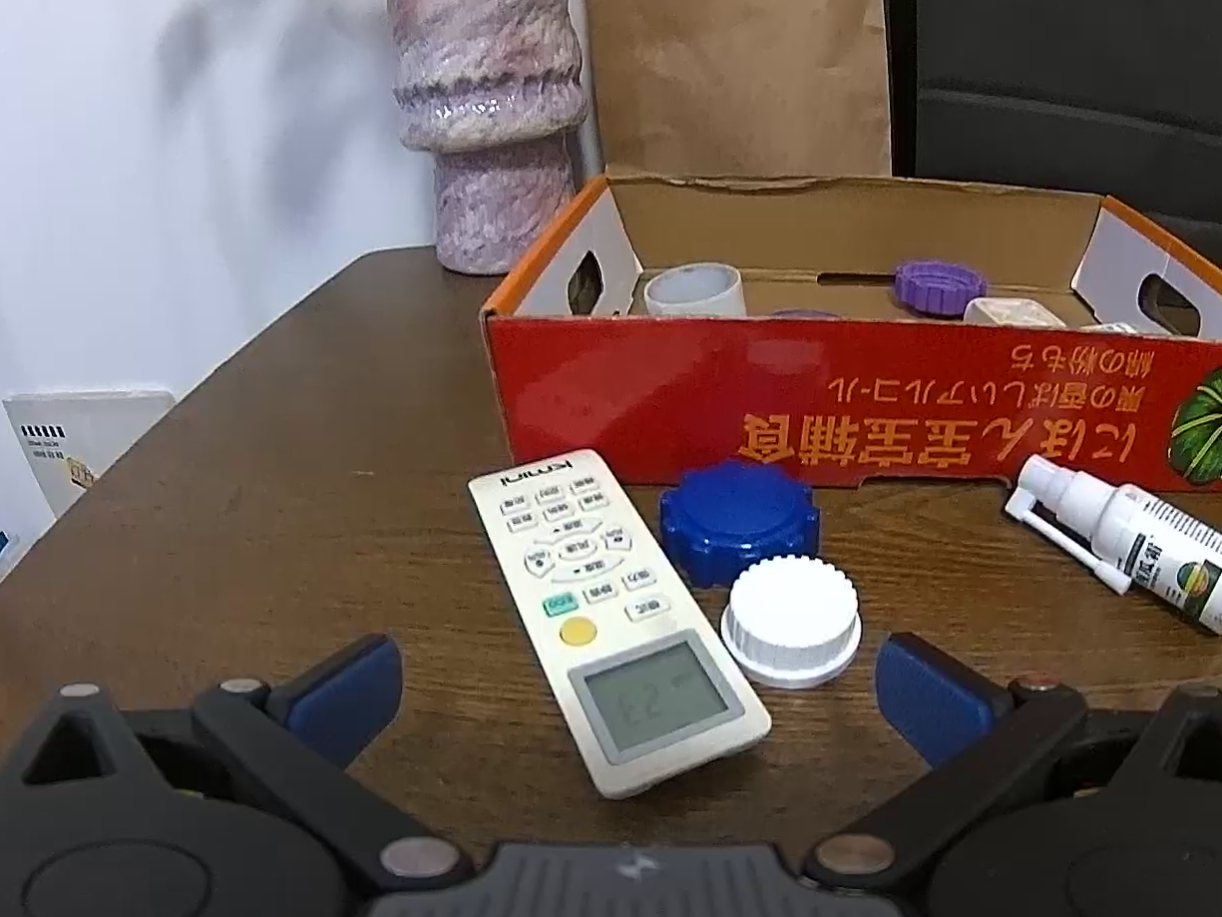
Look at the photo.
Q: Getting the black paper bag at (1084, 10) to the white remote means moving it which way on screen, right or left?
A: left
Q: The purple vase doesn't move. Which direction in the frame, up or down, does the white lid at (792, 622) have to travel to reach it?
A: up
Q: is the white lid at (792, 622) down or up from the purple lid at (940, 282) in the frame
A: down
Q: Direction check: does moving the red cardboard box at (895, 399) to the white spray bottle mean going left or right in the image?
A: right
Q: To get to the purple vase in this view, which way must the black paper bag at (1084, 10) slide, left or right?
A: left
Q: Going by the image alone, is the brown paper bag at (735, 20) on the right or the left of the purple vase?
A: right
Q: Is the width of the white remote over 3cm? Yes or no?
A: yes
